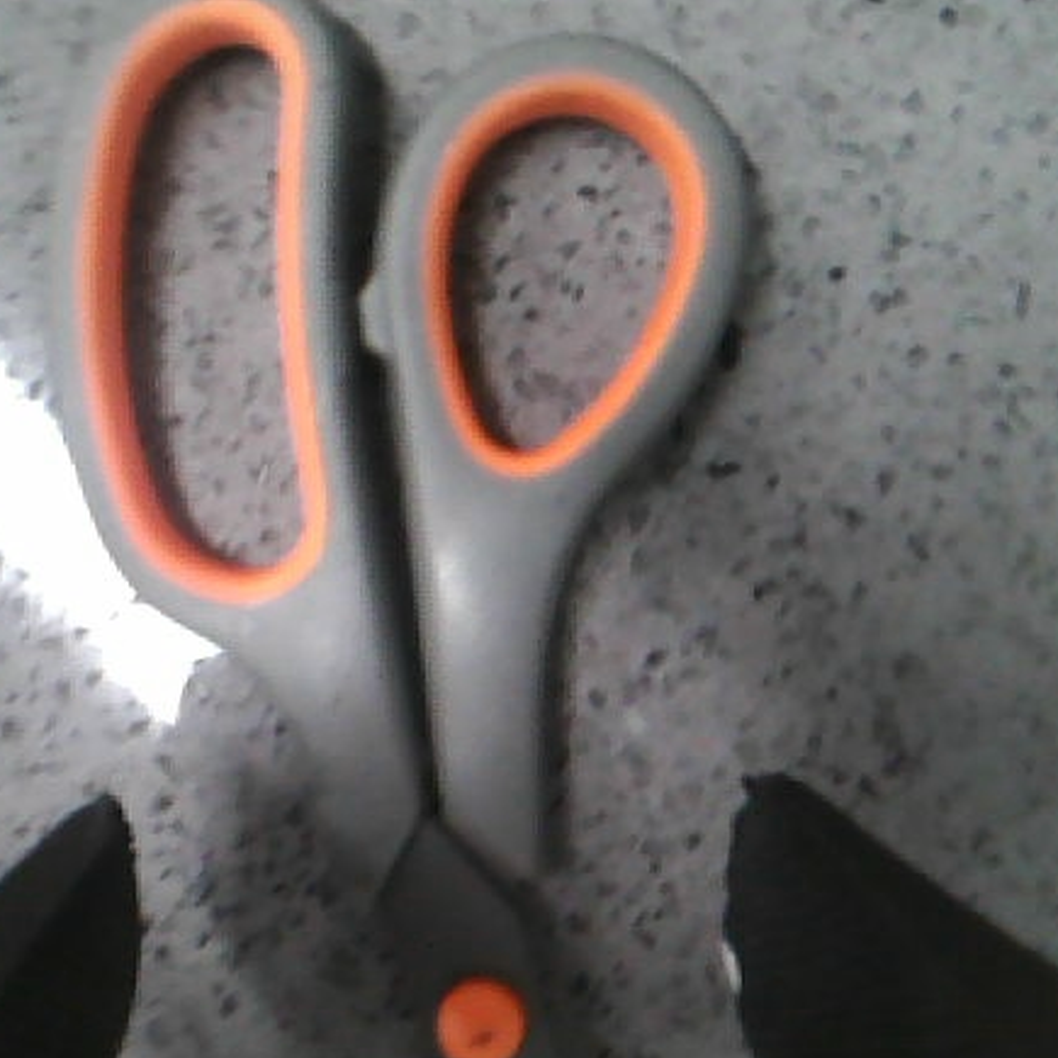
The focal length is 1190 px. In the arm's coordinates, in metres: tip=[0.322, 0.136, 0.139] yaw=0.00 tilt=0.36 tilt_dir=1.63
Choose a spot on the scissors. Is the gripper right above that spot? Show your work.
Scissors: at (397, 631)
Where the gripper would land: (450, 833)
Error right in the image ≈ -0.005 m
Error up in the image ≈ 0.023 m
Image right, in the arm's axes = (cos(yaw), sin(yaw)) = (cos(0.00), sin(0.00)) = (1.000, 0.000)
Image up, in the arm's axes = (-sin(yaw), cos(yaw)) = (0.000, 1.000)
Move = error right × image right + error up × image up = -0.005 × (1.000, 0.000) + 0.023 × (0.000, 1.000) = (-0.005, 0.023) m
Target = tip + move = (0.322, 0.136) + (-0.005, 0.023) = (0.317, 0.159) m
Distance to move = √((-0.005)² + 0.023²) = 0.024 m
Lined up (within 0.02 m)? 0.024 ≥ 0.02, so no
